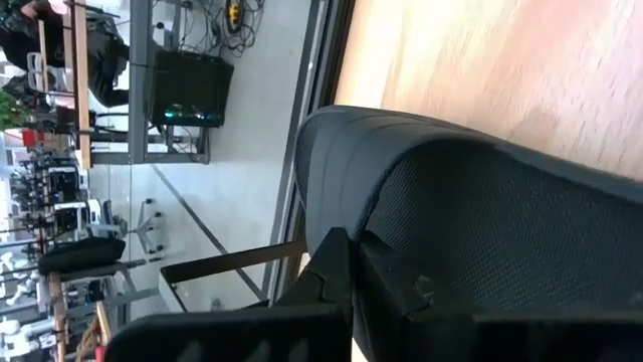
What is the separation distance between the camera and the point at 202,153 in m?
2.504

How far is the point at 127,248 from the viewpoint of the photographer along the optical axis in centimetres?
348.0

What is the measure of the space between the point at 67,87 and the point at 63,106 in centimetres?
12.5

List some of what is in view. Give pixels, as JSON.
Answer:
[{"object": "black slide", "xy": [482, 231]}]

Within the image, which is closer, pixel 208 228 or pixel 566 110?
pixel 566 110

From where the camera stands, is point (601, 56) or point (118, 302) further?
point (118, 302)

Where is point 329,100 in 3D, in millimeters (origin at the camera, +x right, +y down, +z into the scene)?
(4, -78, 300)

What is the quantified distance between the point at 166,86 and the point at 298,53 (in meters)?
0.929

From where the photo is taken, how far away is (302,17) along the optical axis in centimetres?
160.4

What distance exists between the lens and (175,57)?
1969mm

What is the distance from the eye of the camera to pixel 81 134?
192.8 centimetres

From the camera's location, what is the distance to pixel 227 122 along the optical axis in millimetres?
2237

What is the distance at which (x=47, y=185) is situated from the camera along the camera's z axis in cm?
499.8

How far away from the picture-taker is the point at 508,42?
0.163m

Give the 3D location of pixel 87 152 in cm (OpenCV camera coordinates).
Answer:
(-144.2, -19.6, 196.4)

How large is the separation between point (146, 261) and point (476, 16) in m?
3.810

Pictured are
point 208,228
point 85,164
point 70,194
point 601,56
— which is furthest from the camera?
point 70,194

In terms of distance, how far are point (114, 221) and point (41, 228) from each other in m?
2.132
